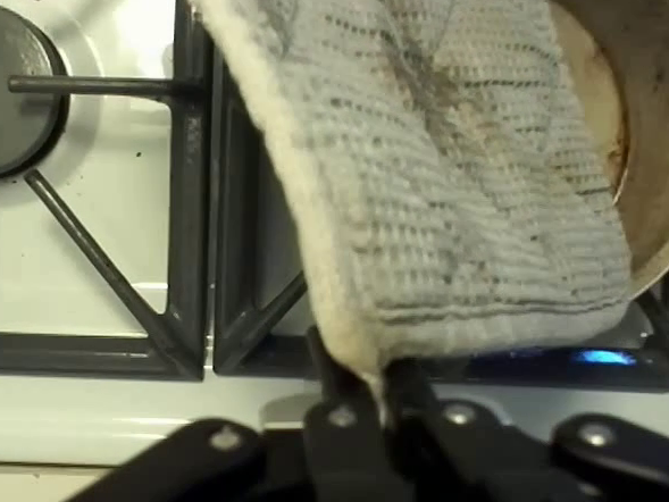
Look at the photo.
Assess if point <476, 448> is at a larger distance from the camera than point <128, 431>. (Y/N) N
How far is point <503, 396> from point <217, 267> in meters? 0.149 m
What distance separates point <184, 187> from the camera in meters? 0.384 m
What's the camera depth reading for point <217, 267> in meters? 0.388 m
Range to point <503, 396> in meters? 0.410 m
